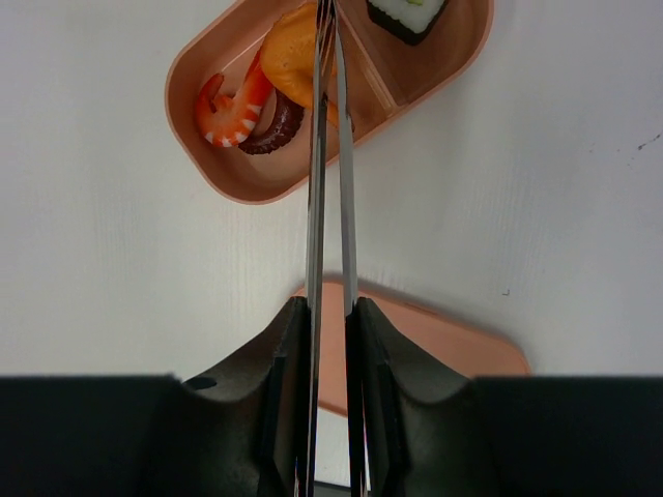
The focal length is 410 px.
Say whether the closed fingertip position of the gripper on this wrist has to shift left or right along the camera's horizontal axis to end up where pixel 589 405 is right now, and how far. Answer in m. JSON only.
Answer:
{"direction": "right", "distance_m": 0.023}

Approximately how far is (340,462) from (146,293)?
8.27 inches

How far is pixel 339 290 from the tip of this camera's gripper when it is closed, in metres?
0.143

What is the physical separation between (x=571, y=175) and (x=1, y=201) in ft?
1.375

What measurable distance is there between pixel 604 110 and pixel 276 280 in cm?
24.0

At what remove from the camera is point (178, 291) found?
1.035 feet

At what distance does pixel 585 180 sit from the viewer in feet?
0.834

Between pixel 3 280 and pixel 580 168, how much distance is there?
448 millimetres

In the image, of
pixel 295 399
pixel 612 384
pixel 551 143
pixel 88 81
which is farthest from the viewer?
pixel 88 81

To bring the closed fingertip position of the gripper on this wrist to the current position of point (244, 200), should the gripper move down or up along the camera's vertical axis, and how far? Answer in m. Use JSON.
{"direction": "up", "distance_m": 0.052}

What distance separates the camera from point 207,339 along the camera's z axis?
323mm

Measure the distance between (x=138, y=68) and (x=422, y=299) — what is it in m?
0.254

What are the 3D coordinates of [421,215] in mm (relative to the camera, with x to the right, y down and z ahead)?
(58, -25, 275)

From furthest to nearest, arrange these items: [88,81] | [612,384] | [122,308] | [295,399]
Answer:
[122,308]
[88,81]
[295,399]
[612,384]

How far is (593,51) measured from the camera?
236mm

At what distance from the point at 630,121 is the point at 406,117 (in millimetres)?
134

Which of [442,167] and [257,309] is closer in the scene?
[442,167]

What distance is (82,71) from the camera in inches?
11.11

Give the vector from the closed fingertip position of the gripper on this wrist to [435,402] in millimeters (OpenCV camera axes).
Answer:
(12, -3, -106)

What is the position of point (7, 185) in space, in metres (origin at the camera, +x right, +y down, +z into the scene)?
(-0.256, -0.052, 0.313)

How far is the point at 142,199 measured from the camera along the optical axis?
0.985 ft

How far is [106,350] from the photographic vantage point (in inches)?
13.41

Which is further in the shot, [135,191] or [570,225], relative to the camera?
[135,191]

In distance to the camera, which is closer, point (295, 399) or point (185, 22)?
point (295, 399)

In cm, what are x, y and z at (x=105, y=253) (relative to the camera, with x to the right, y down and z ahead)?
(-18.1, 0.0, 31.7)

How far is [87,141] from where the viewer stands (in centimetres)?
29.5

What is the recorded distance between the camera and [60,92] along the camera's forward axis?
288 millimetres
